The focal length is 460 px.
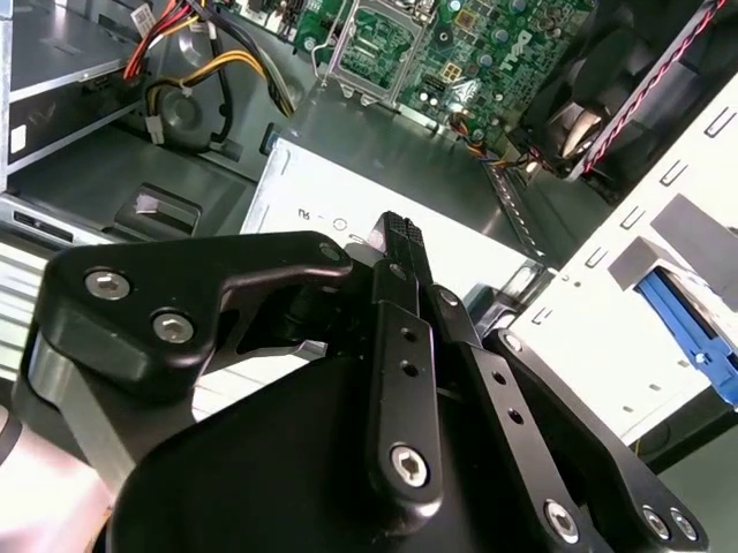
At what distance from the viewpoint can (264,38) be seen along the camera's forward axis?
0.984 feet

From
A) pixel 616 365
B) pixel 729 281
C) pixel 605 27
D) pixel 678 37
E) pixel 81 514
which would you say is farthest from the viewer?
pixel 616 365

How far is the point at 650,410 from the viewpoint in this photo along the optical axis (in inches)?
19.84

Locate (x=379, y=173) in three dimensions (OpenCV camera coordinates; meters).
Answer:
(0.006, -0.047, 0.214)

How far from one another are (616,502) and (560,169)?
15.5cm

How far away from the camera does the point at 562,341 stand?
0.456 m

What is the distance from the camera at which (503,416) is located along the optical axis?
0.083m

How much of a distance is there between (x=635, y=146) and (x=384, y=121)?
14.8cm

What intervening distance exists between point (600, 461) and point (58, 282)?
0.336 feet

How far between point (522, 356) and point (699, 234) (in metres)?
0.265

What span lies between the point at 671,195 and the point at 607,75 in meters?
0.063

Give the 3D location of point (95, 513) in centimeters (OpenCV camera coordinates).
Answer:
(-23.1, 20.3, 38.3)

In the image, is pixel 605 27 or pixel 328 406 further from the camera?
pixel 605 27

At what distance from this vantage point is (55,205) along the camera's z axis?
9.64 inches

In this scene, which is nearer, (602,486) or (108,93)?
(602,486)

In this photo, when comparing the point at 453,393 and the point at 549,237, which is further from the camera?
the point at 549,237

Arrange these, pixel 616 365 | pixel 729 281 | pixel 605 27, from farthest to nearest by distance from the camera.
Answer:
pixel 616 365, pixel 729 281, pixel 605 27

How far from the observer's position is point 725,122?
0.166m

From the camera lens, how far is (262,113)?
332 millimetres

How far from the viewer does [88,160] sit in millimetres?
290

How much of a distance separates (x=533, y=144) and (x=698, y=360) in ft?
0.613

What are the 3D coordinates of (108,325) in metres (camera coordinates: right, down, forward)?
(-0.038, 0.007, 0.066)

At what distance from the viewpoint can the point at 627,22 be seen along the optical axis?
215 mm
